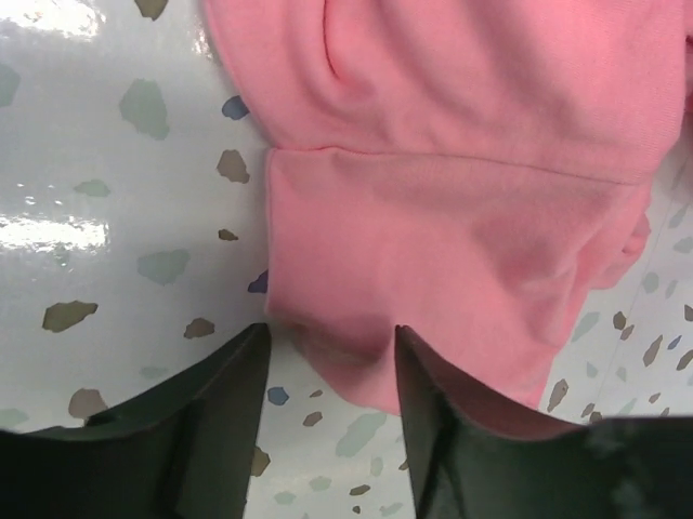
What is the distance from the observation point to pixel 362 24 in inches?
4.54

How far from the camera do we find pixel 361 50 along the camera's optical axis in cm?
11.7

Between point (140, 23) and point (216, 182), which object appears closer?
point (140, 23)

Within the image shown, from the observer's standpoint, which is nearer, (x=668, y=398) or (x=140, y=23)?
(x=140, y=23)

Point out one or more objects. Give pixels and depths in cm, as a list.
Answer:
- pink hem (336,335): 15.2 cm

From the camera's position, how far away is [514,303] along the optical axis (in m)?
0.17

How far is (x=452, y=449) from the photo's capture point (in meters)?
0.07

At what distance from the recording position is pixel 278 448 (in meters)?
0.17

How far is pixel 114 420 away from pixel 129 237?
0.07 m

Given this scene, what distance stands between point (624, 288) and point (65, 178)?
246 mm

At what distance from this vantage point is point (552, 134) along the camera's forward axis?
0.416 ft

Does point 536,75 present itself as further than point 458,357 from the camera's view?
No

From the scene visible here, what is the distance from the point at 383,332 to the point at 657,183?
15.5 centimetres

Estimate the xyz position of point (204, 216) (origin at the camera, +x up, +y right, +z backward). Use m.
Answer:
(0.014, -0.046, -0.130)

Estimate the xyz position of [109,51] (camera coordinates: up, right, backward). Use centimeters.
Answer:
(5.5, -6.3, -10.8)

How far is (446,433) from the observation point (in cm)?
6.9

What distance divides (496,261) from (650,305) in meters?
0.14

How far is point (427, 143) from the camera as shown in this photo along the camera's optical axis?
0.13m
